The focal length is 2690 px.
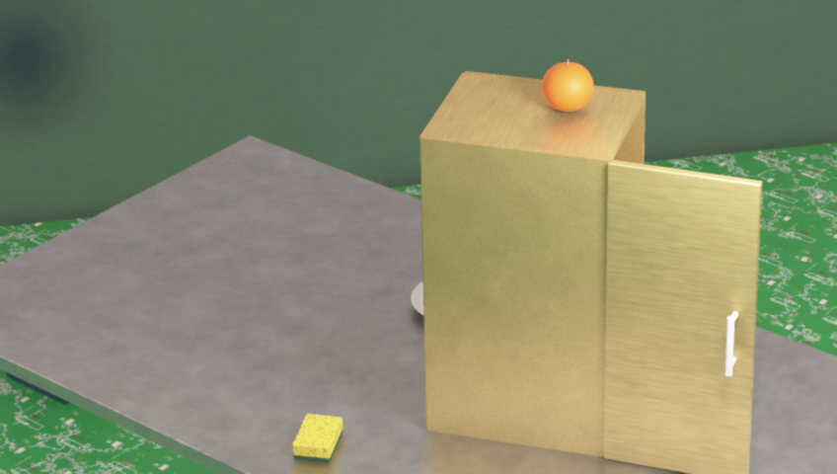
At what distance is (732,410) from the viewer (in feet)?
13.782

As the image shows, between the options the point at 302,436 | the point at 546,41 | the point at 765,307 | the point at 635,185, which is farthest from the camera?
the point at 546,41

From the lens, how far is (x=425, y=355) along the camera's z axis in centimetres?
434.6

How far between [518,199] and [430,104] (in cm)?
283.9

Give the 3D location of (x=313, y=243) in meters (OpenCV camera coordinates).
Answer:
(-0.195, 0.012, 4.979)

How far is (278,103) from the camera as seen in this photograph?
6.901 m

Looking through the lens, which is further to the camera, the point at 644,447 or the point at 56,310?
the point at 56,310

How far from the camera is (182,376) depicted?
180.27 inches

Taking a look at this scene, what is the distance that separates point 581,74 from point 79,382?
40.97 inches

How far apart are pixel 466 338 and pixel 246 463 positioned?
1.347 ft

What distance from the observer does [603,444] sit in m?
4.325

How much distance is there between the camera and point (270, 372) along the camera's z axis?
15.039ft

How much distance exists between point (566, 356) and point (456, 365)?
188 mm

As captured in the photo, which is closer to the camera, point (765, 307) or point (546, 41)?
point (765, 307)

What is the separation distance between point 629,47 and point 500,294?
284.3 cm

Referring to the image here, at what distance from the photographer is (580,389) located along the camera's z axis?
4288 mm

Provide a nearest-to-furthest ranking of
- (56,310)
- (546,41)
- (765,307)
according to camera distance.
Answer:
(56,310), (765,307), (546,41)

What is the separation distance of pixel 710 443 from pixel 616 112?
54.4cm

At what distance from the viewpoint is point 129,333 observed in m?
4.709

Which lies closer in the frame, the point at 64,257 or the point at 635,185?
the point at 635,185

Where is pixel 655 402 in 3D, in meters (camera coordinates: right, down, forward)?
(0.375, 0.261, 4.243)

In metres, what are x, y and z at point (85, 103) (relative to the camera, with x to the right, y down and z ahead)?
(-0.843, -0.339, 6.807)

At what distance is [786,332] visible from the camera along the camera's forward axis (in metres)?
6.387
